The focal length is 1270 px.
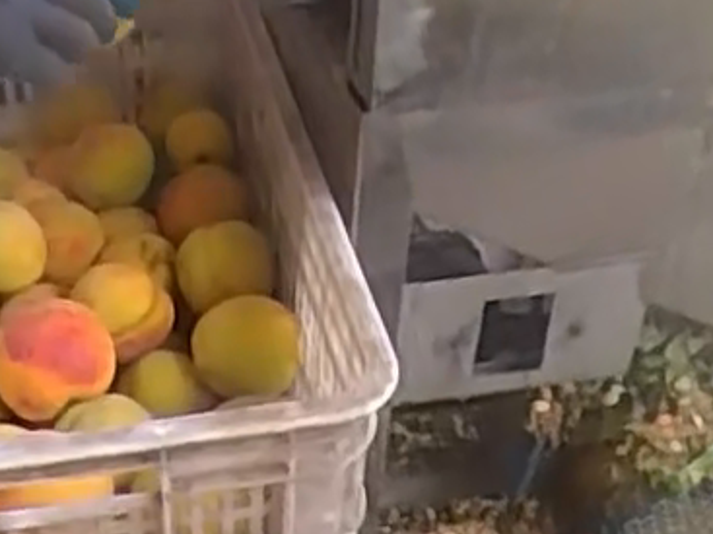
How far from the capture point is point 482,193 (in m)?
0.85

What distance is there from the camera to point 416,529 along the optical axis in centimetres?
126.1

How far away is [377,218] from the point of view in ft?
2.78

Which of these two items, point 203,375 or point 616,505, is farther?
point 616,505

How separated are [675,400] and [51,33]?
0.68 meters

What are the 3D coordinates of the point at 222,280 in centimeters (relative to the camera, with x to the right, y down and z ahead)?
(-9.2, 0.9, 86.0)

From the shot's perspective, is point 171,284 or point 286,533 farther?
point 171,284

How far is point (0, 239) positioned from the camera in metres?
0.84

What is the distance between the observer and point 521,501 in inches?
49.37

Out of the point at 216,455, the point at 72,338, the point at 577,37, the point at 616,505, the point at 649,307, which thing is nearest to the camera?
the point at 216,455

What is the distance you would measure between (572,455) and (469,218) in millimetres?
422

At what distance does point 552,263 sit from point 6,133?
46.1 centimetres

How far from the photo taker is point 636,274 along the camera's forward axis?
3.090 feet

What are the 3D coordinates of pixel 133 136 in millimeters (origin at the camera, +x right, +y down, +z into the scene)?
(-169, -99, 951)

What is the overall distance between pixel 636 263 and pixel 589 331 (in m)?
0.06

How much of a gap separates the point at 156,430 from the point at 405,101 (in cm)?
24.5

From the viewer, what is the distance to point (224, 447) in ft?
2.10

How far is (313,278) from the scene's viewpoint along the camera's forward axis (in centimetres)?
76.7

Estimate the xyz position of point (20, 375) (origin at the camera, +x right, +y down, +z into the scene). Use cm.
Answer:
(-20.1, 6.5, 73.9)

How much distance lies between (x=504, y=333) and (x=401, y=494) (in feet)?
1.34

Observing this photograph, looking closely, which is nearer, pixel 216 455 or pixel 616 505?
pixel 216 455

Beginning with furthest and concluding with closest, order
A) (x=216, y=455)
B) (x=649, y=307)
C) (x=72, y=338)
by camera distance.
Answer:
(x=649, y=307) → (x=72, y=338) → (x=216, y=455)

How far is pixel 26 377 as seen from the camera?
738 mm
